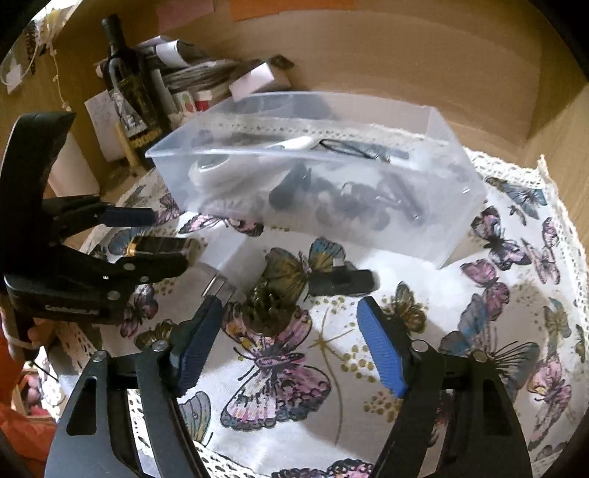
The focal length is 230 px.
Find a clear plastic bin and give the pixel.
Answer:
[453,228]

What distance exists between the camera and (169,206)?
0.739 ft

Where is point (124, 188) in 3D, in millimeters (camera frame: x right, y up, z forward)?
(-271, 93, 295)

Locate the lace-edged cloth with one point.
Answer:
(515,294)

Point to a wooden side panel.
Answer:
[552,121]

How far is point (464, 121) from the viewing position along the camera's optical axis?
9.54 inches

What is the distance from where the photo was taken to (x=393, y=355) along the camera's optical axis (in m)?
0.068

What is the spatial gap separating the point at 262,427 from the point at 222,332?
0.217 feet

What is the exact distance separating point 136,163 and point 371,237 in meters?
0.408

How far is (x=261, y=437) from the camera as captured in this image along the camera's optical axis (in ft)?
0.297

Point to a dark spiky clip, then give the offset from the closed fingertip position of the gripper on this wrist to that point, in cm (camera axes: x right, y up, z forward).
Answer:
[269,302], offset (-1.4, 0.0, 1.0)

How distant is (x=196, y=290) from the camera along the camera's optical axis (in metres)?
0.157

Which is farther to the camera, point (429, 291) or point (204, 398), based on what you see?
point (429, 291)

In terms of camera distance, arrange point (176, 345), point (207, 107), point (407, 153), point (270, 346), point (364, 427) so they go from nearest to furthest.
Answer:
point (176, 345) < point (364, 427) < point (270, 346) < point (407, 153) < point (207, 107)

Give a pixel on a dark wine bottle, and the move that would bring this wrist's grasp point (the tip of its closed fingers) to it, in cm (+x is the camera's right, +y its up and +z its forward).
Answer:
[129,85], offset (-22.1, 25.6, 6.5)

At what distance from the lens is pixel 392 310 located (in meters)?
0.132

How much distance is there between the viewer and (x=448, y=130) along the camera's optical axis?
138mm

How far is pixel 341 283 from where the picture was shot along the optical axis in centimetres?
14.8

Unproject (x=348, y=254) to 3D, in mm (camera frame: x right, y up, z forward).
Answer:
(43, -8, 161)

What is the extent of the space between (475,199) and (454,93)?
280mm

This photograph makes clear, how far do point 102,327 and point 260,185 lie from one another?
180mm

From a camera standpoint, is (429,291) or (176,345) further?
(429,291)
